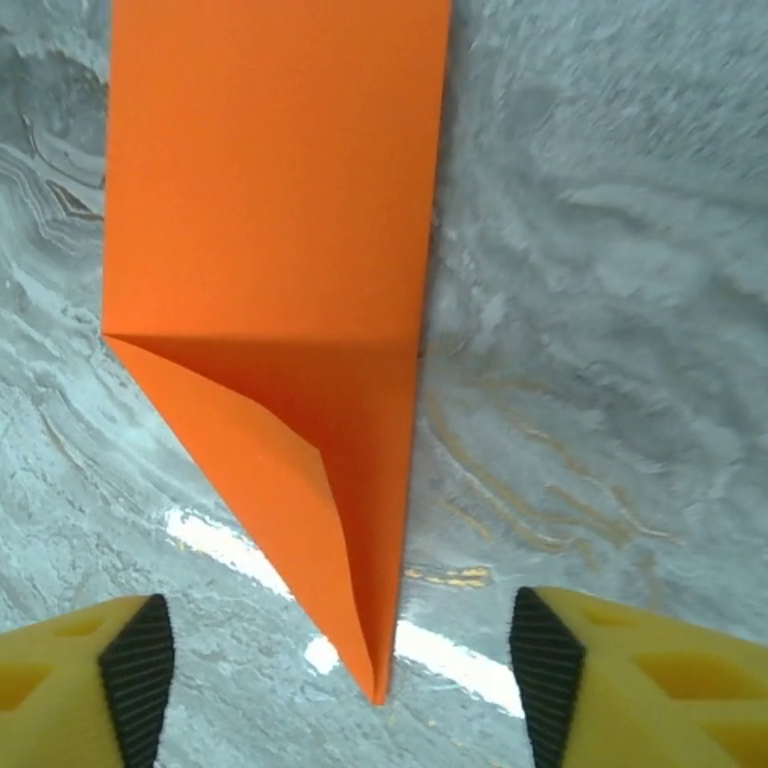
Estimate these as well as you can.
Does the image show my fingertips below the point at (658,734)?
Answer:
No
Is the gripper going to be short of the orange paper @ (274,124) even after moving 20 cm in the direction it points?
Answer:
No
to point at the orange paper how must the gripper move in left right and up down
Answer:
Left by 1.7 cm, up by 6.4 cm
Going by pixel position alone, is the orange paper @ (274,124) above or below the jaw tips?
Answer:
Above
